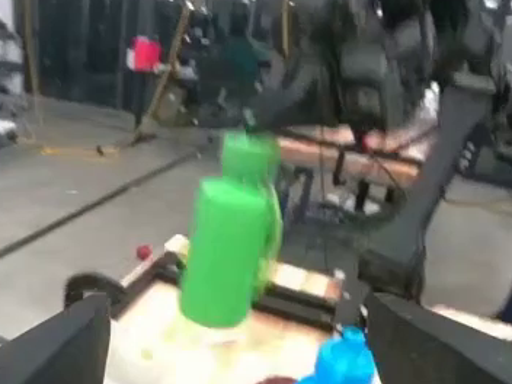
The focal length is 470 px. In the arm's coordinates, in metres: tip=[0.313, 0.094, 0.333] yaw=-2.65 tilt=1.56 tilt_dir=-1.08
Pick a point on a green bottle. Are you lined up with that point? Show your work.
Green bottle: pixel (224, 243)
Spot straight below the gripper: below the image
Offset right in the image ~ 0.022 m
Offset up in the image ~ 0.297 m
Image right, in the arm's axes = (cos(yaw), sin(yaw)) = (cos(-2.65), sin(-2.65)) = (-0.882, -0.472)
Image up, in the arm's axes = (-sin(yaw), cos(yaw)) = (0.472, -0.882)
Move = offset right * image right + offset up * image up = 0.022 * (-0.882, -0.472) + 0.297 * (0.472, -0.882) = (0.121, -0.272) m
New position = tip + move = (0.313, 0.094) + (0.121, -0.272) = (0.434, -0.178) m
Distance to move = sqrt(0.121**2 + (-0.272)**2) = 0.298 m
Lined up (within 0.02 m)? 0.298 >= 0.02, so no
